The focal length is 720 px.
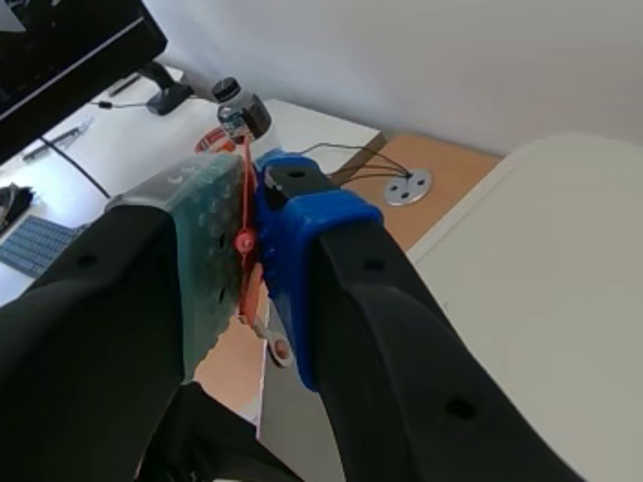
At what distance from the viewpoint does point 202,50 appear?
63.14 inches

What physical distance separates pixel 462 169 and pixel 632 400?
607 millimetres

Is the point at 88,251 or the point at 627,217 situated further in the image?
the point at 627,217

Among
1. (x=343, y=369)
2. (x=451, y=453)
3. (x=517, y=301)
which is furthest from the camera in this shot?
(x=517, y=301)

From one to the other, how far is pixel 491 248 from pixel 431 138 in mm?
563

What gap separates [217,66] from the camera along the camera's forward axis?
5.269 ft

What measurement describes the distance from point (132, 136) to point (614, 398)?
1.365 metres

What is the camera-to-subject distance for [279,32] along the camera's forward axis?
124.1 centimetres

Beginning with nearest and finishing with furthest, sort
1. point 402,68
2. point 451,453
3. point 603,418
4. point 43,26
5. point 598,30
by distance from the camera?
1. point 451,453
2. point 603,418
3. point 598,30
4. point 402,68
5. point 43,26

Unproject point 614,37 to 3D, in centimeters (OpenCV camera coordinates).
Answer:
(29.1, -20.2, 69.1)

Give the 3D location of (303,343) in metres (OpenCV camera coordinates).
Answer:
(-0.003, 0.015, 0.110)

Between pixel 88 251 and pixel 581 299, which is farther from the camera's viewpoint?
pixel 581 299

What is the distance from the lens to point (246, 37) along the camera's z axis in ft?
4.503

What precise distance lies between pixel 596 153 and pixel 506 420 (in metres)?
0.564

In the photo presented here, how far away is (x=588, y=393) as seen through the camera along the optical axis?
44.3 cm

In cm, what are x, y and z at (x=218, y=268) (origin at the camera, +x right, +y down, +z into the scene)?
(-1.7, 0.4, 12.1)

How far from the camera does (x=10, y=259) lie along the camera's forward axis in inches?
56.03

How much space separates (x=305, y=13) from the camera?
3.717ft

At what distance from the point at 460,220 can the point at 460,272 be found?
0.058 metres

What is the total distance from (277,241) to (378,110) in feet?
3.567

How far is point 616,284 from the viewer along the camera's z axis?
1.598 feet

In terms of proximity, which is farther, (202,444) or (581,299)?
(581,299)

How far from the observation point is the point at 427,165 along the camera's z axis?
104.7 centimetres
